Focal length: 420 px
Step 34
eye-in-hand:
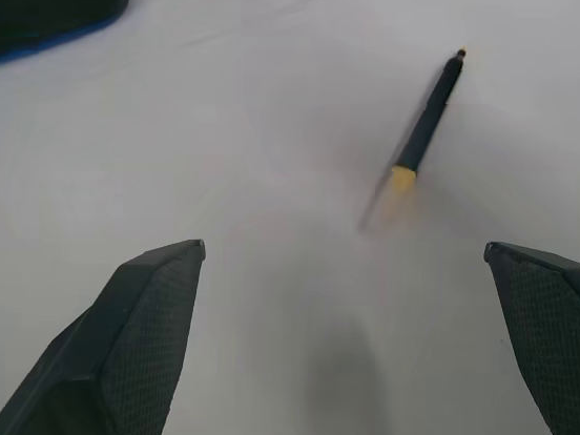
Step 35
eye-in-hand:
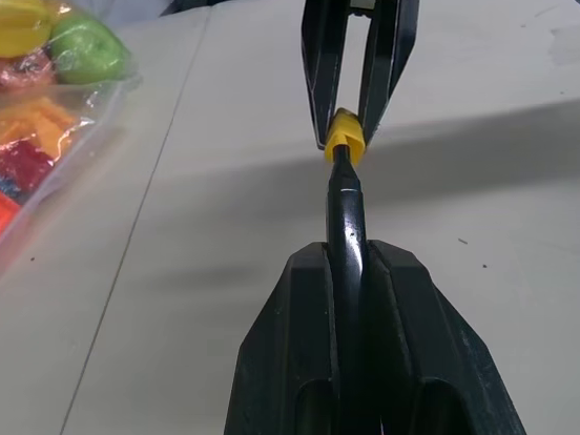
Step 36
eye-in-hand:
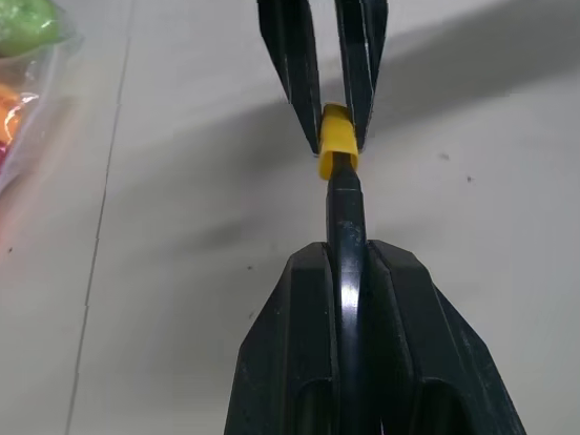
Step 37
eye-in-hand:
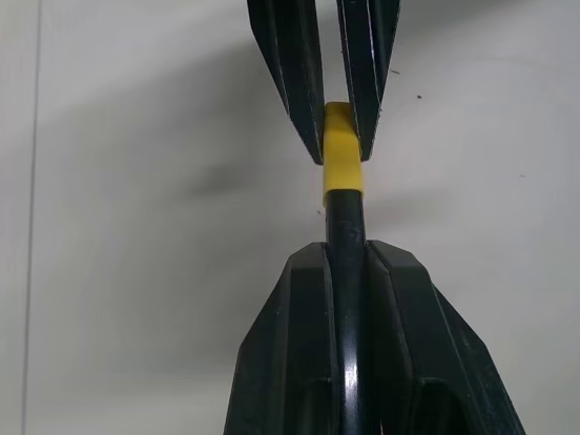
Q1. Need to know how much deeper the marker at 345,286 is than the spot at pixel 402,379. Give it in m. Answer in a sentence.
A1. Behind the spot at pixel 402,379, at a greater camera distance, sits the marker at 345,286, by 0.026m.

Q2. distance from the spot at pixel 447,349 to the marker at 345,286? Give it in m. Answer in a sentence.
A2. The Euclidean distance from the spot at pixel 447,349 to the marker at 345,286 measures 0.028m.

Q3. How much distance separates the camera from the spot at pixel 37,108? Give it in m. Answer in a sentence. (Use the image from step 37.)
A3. The spot at pixel 37,108 lies at roughly 0.279m from the camera.

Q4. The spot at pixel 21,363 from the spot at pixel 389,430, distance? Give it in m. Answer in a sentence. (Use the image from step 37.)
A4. The straight-line distance between the spot at pixel 21,363 and the spot at pixel 389,430 is 0.219m.

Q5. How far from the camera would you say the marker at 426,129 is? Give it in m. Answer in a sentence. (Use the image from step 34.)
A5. The distance from the camera to the marker at 426,129 is 0.194m.

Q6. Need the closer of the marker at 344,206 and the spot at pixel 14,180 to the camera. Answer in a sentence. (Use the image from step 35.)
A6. The marker at 344,206 and the spot at pixel 14,180 differ in depth, and the closer of them is the marker at 344,206.

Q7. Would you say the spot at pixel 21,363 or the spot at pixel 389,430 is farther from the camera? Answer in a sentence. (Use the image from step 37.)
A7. In terms of distance to the camera, between the spot at pixel 21,363 and the spot at pixel 389,430 the larger belongs to the spot at pixel 21,363.

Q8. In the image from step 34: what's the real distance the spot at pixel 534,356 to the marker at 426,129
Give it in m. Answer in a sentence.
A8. The distance of the spot at pixel 534,356 from the marker at 426,129 is about 0.136m.

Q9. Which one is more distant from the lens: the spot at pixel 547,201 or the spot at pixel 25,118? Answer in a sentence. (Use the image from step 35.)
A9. Between the spot at pixel 25,118 and the spot at pixel 547,201, the one that lies farther from the camera is the spot at pixel 25,118.

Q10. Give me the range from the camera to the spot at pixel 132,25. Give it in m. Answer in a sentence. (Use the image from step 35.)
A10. As far as I can tell, the spot at pixel 132,25 is 0.620m from the camera.

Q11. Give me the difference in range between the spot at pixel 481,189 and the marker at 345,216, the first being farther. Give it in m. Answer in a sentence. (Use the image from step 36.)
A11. The depth gap between the marker at 345,216 and the farther spot at pixel 481,189 is 0.099m.

